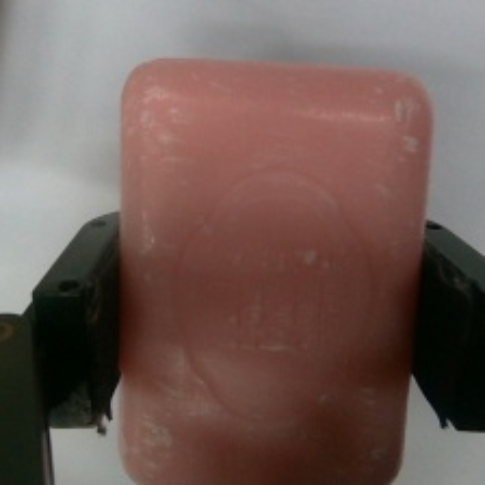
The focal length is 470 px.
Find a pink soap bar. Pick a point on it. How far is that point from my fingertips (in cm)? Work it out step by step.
Where the fingertips would meet: pixel (248, 252), depth ≈ 11.2 cm
Pink soap bar: pixel (278, 150), depth ≈ 6.5 cm
Forward = object depth − fingertip depth = 6.5 − 11.2 = -4.7 cm
Right of the fingertips ≈ 0.0 cm
Down from the fingertips ≈ -1.7 cm
Straight-line distance = √(forward² + right² + down²) = √((-4.7)² + 0.0² + (-1.7)²) = 5.0 cm
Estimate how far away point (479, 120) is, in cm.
13.4
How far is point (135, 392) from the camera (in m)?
0.075
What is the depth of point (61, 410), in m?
0.071
